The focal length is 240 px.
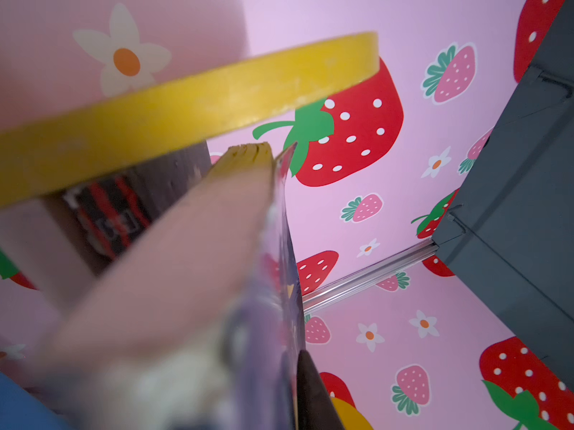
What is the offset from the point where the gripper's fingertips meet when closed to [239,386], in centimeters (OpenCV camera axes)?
(-0.7, -1.5, -3.3)

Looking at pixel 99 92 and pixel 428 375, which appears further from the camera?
pixel 428 375

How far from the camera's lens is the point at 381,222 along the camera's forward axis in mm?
533

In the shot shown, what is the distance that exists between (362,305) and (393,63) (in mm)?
511

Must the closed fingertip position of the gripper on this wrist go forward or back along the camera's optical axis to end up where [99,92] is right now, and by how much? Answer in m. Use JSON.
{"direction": "forward", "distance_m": 0.108}

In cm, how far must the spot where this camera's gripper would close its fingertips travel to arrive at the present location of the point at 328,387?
52.5

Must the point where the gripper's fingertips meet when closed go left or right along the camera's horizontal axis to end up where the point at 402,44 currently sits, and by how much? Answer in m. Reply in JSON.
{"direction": "right", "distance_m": 0.135}

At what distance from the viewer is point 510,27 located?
0.338m

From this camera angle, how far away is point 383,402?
0.490m

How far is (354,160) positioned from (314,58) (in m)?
0.331

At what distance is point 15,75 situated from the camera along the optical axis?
173 mm

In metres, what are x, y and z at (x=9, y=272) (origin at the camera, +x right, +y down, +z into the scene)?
(-0.324, 0.062, 0.264)

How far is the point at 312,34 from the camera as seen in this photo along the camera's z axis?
242mm

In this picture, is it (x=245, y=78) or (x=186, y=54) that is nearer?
(x=245, y=78)

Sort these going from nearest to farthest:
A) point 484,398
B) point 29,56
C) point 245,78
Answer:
1. point 245,78
2. point 29,56
3. point 484,398

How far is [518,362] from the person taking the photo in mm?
515

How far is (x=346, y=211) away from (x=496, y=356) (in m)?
0.452

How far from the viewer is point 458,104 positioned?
0.390 meters

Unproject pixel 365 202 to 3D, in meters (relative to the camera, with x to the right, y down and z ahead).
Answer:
(0.145, -0.020, 0.460)

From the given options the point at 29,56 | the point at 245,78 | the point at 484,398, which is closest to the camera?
the point at 245,78

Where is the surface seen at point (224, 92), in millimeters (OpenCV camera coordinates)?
(-14, -25, 54)

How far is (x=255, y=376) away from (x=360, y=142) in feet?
1.130

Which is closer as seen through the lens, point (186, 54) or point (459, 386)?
point (186, 54)

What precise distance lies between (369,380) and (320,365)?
107mm

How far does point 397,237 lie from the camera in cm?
61.4

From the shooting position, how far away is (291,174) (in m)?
0.348

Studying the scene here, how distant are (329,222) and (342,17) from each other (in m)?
0.290
